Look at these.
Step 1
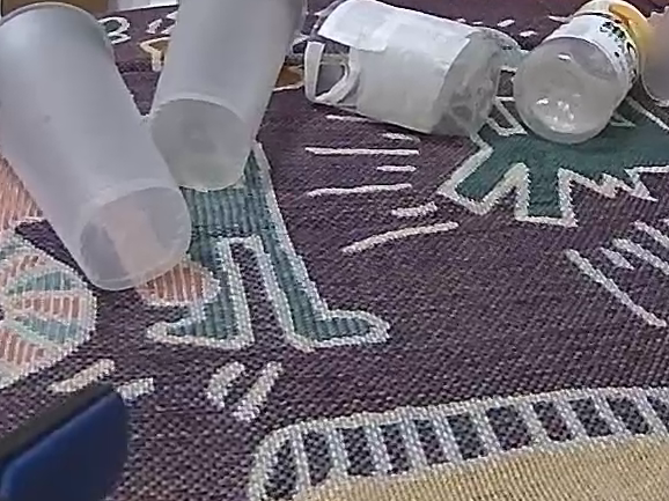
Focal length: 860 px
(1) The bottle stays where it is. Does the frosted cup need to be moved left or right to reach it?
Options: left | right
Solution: right
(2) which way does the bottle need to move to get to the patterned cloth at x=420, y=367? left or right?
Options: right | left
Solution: left
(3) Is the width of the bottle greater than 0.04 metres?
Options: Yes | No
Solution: Yes
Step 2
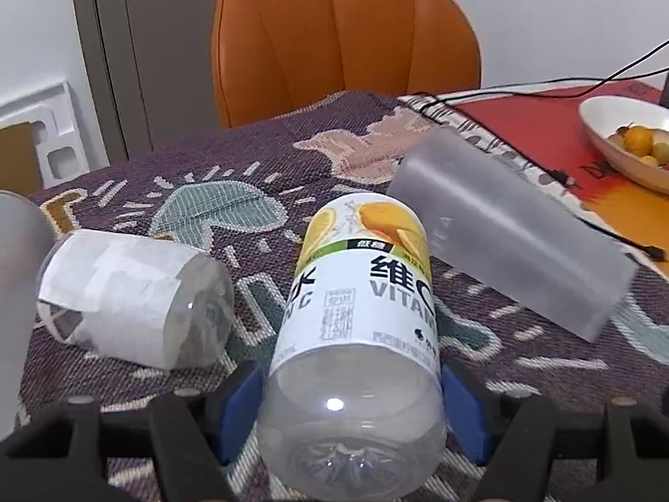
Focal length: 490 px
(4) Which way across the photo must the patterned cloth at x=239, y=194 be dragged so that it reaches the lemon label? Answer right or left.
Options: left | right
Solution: right
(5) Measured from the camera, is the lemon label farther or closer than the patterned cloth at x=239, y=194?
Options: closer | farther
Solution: closer
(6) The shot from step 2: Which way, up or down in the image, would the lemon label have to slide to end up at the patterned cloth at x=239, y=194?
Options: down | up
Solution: up
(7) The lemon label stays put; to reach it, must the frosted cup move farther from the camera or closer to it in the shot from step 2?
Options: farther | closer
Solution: closer
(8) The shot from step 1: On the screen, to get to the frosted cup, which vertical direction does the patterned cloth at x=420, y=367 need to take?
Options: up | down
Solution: up
